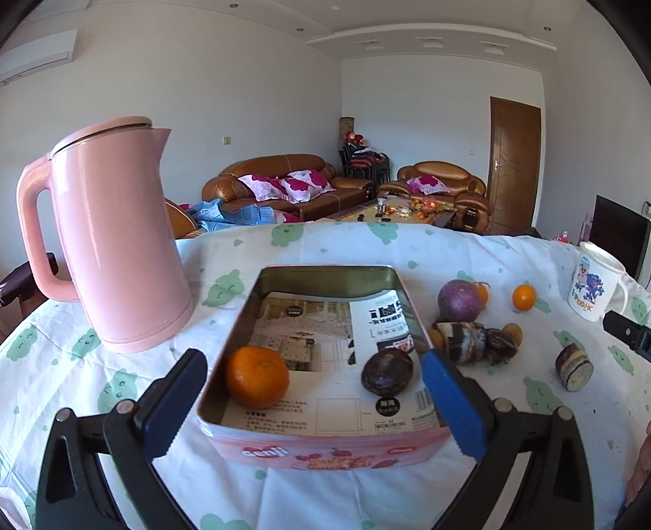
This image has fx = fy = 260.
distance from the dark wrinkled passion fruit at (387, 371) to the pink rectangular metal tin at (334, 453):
8 cm
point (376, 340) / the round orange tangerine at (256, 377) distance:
12 cm
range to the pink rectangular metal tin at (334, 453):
11 cm
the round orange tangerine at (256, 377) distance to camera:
16 cm
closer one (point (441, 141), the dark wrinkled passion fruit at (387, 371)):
the dark wrinkled passion fruit at (387, 371)
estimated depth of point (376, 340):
24 cm
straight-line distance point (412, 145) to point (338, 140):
130 cm
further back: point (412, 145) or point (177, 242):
point (412, 145)
